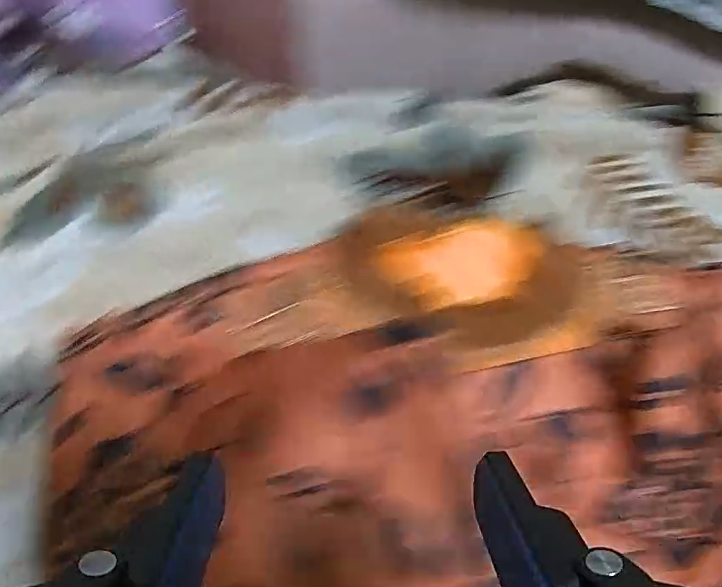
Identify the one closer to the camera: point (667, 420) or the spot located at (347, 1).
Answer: point (667, 420)
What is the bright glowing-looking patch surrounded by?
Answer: A brownish ring
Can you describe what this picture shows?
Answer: A motion-blurred view past two dark gripper jaws shows a reddish-orange surface with dark spots, a bright orange-yellow patch, and a pale patterned area behind it.
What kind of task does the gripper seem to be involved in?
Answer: Possibly handling fabric
